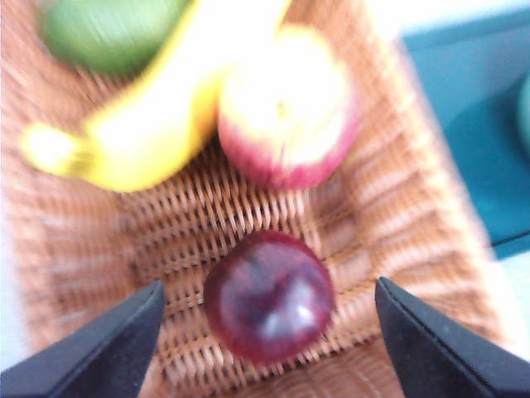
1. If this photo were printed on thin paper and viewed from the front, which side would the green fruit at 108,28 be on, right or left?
Left
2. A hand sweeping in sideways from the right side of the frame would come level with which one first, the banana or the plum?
The plum
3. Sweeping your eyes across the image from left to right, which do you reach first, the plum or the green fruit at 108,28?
The green fruit
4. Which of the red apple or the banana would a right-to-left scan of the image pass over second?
The banana
